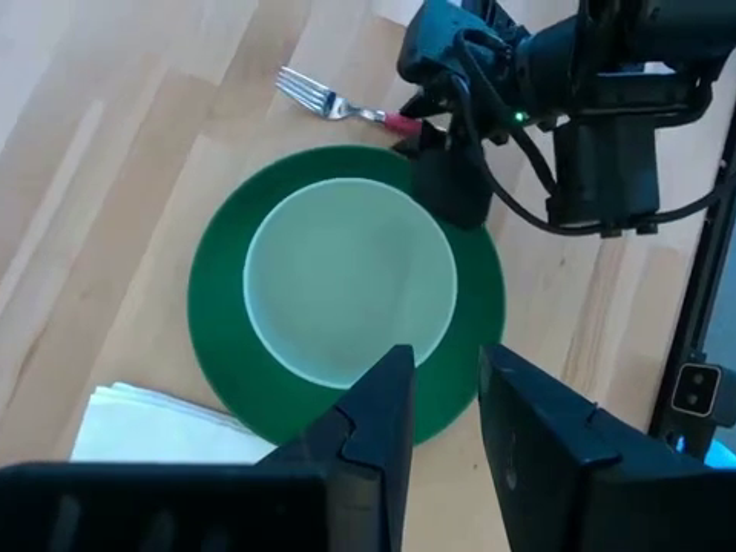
the pale bowl near <351, 279> distance from lens (mm): 422
spatial distance point <676, 163> to point <26, 324> (mm): 606
